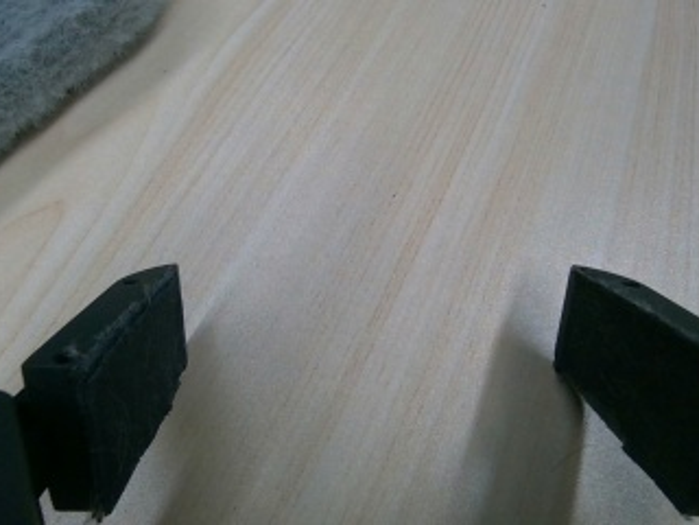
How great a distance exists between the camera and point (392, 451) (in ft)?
0.32

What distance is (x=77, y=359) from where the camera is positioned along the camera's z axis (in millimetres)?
60

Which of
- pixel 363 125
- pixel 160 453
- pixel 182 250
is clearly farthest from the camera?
pixel 363 125

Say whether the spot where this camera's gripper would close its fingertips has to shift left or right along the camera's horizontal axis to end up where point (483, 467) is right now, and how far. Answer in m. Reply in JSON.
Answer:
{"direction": "right", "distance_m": 0.022}

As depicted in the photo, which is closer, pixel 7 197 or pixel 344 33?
pixel 7 197

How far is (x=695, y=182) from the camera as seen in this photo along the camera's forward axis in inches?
5.24

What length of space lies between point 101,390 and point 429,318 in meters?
0.07

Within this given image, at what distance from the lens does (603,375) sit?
0.259 ft

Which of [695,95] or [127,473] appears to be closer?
[127,473]

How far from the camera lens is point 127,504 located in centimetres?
9.0

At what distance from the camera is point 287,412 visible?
0.10m

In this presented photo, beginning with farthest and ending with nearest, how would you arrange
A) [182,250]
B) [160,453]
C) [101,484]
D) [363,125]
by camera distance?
[363,125] → [182,250] → [160,453] → [101,484]

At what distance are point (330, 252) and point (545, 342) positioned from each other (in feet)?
0.18

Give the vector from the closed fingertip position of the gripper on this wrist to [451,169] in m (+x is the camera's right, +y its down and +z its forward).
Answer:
(0.023, -0.033, 0.018)

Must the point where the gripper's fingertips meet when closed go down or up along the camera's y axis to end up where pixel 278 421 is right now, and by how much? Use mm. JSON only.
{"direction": "down", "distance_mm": 26}

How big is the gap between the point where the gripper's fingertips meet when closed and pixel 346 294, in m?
0.006

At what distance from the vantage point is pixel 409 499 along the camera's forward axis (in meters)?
0.09

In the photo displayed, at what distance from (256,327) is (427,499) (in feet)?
0.17

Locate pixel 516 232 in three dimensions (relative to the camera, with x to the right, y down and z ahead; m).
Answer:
(0.043, -0.008, 0.123)

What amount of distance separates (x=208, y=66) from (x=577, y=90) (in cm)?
11.4

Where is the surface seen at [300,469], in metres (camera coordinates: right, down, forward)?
(-0.010, 0.042, 0.095)

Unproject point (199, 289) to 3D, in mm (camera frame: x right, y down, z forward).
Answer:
(-36, 6, 111)

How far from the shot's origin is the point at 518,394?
104mm

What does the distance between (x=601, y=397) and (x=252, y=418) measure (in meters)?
0.07

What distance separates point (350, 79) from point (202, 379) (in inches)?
3.87

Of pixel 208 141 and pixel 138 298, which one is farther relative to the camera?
pixel 208 141

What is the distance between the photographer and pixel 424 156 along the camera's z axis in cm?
13.3
